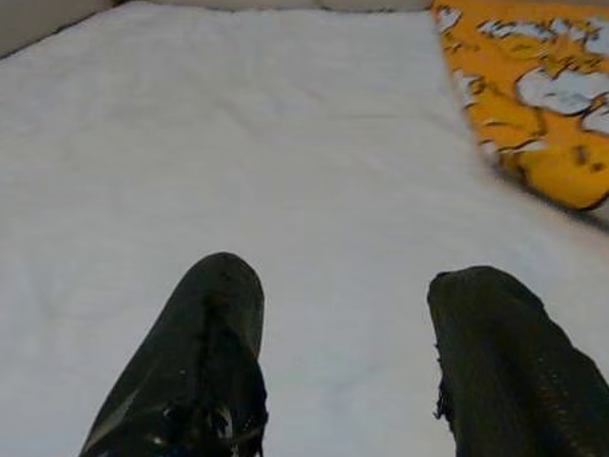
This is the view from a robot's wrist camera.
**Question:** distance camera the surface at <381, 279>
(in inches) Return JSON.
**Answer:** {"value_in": 16.9}

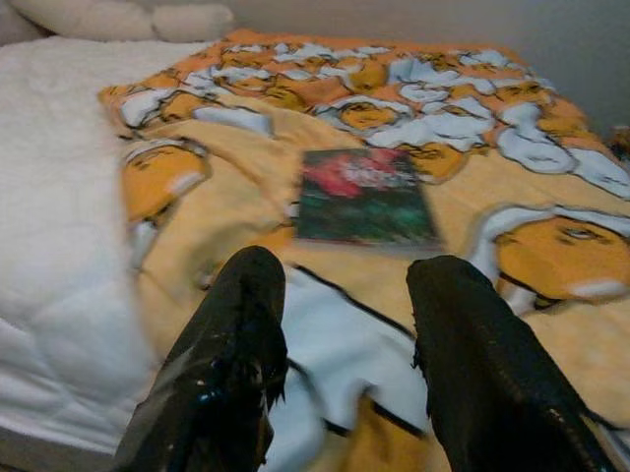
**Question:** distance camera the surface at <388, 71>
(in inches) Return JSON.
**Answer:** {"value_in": 35.3}

